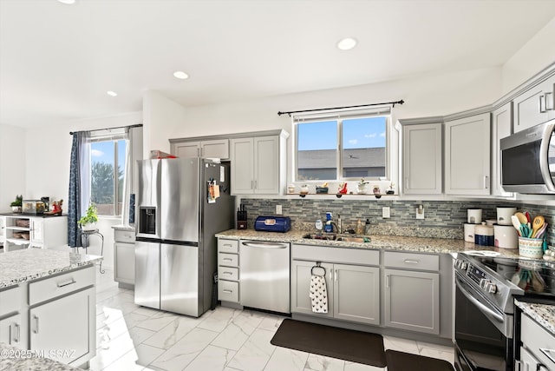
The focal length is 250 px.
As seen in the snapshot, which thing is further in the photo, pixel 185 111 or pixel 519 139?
pixel 185 111

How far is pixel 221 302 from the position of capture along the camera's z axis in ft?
10.3

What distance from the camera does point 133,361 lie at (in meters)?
2.11

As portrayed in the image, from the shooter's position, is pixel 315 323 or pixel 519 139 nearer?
pixel 519 139

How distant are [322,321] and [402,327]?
788 millimetres

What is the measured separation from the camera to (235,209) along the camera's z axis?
357 cm

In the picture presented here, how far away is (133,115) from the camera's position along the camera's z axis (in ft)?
14.2

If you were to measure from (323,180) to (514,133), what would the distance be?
190 cm

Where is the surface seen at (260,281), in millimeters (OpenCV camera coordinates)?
(-193, 1099, 2869)

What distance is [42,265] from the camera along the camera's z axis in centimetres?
172

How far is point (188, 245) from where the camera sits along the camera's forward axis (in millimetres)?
2855

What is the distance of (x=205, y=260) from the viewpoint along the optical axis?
2926 mm

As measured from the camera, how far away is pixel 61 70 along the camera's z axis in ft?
9.05

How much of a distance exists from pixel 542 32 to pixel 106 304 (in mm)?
5192

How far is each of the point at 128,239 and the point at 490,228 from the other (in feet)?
14.3

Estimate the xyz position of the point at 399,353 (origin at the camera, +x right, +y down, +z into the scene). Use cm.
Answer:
(107, 148, 222)

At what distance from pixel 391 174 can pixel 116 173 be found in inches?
179

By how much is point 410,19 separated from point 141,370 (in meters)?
3.43

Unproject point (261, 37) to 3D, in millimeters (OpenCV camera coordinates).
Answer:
(-137, -1262, 2150)

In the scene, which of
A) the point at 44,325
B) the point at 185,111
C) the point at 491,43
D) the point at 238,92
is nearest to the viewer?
the point at 44,325

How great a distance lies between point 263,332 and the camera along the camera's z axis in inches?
100

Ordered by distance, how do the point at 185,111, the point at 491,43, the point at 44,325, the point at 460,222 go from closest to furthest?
1. the point at 44,325
2. the point at 491,43
3. the point at 460,222
4. the point at 185,111
